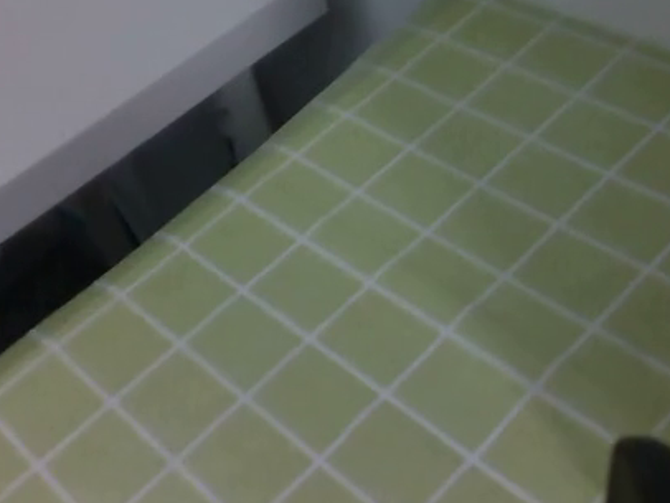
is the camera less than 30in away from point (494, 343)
Yes
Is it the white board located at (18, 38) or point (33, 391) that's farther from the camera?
The white board located at (18, 38)
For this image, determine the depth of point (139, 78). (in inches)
Around 24.2in
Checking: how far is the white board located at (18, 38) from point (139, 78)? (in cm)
Around 10.8cm
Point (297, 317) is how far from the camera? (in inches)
Around 18.1in
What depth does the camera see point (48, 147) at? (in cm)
Around 58.0cm
